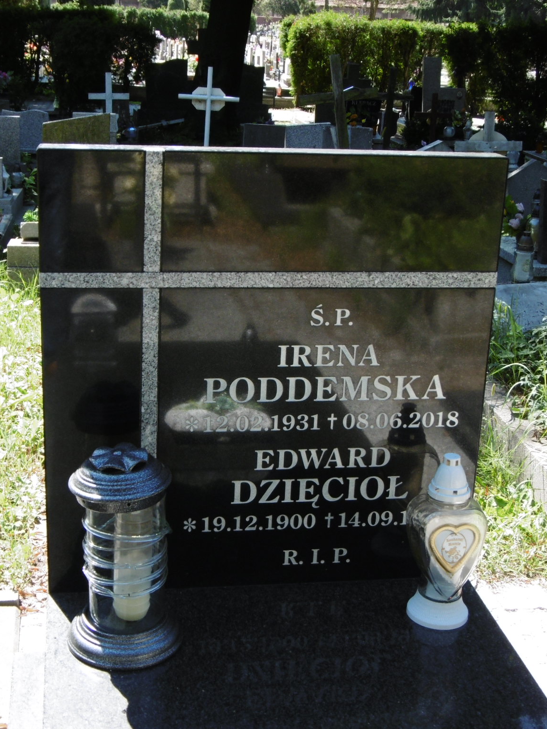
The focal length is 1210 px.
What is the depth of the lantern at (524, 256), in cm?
511.4
